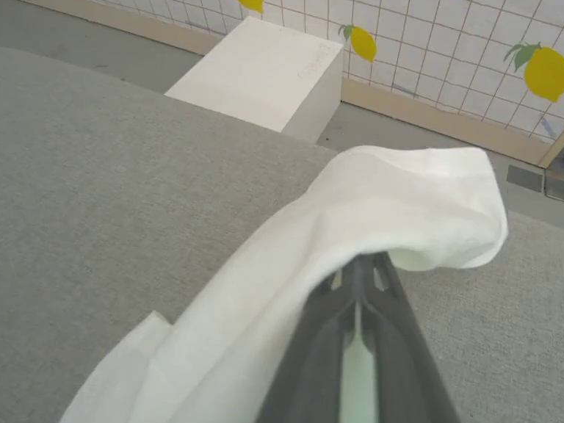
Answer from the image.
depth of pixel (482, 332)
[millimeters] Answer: 181 millimeters.
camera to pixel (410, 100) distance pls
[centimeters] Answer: 72.5 centimeters.
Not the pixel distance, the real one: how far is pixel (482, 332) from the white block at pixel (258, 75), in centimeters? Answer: 59.9 centimeters.
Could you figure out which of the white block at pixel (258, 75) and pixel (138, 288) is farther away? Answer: The white block at pixel (258, 75).
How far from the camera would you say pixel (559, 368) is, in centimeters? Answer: 16.6 centimeters.
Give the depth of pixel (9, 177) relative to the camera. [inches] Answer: 10.6 inches.
